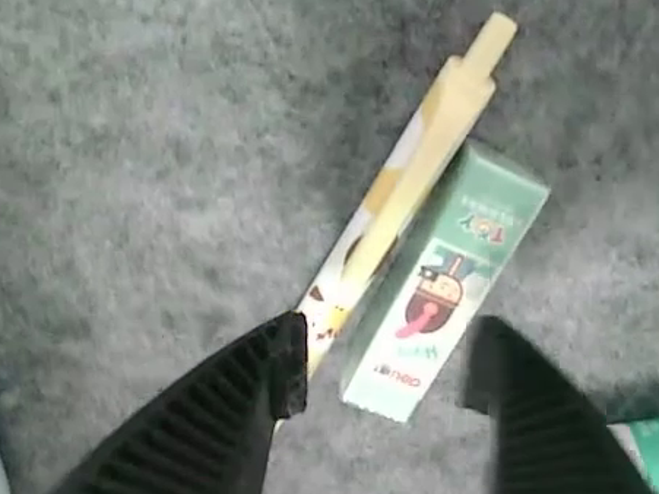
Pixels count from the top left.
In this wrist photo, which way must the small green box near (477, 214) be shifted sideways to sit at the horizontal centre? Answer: left
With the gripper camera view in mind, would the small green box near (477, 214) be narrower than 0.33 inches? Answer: no
